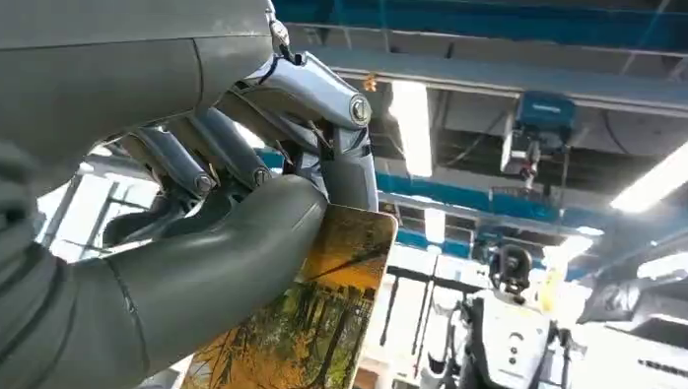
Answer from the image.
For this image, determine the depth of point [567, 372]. That's 159.6 cm.
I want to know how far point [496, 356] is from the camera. Maybe 156.7 cm.
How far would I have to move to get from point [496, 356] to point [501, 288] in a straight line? They're about 27.4 cm apart.
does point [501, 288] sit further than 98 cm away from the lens Yes.
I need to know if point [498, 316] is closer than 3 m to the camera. Yes.
